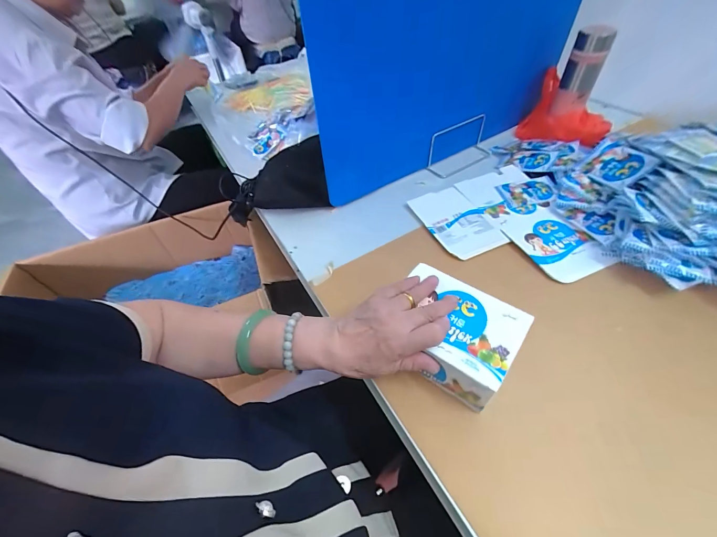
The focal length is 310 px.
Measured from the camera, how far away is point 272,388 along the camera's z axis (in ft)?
1.89

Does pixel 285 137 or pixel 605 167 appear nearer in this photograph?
pixel 605 167

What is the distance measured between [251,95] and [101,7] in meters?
1.74

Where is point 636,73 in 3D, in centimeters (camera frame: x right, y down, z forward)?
(68.3, -47.9, 76.4)

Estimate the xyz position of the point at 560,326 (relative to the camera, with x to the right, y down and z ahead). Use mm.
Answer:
(274, 79, 422)

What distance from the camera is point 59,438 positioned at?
169 millimetres

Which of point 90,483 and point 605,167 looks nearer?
point 90,483

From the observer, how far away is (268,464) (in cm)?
27.5

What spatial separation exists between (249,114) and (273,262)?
1.823 ft

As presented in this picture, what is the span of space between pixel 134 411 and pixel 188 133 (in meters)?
1.13

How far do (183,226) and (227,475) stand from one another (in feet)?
2.39

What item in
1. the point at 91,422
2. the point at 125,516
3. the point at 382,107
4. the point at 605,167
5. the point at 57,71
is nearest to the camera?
the point at 125,516

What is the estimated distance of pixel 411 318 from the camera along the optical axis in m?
0.33

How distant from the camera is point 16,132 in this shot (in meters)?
0.69

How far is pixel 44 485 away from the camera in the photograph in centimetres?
14.9

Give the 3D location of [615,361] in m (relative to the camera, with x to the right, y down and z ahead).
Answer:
(0.326, 0.118, 0.395)

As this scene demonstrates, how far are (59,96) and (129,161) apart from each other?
0.22m

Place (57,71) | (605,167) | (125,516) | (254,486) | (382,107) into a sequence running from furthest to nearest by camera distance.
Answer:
(57,71), (605,167), (382,107), (254,486), (125,516)

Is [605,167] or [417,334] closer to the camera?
[417,334]

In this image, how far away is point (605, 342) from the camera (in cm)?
40.5

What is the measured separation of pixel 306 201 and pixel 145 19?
2396 millimetres

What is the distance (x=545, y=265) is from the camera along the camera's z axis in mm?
468

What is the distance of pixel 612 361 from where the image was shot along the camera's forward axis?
0.40 meters
